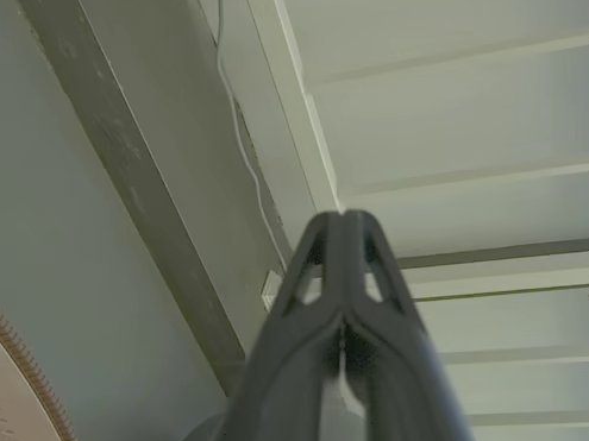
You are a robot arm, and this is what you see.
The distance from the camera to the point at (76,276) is 709mm.
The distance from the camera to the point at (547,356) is 1042mm.
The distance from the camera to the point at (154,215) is 819mm.
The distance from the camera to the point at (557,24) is 927mm.
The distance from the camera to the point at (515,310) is 1208mm.
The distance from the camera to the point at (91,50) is 687mm.
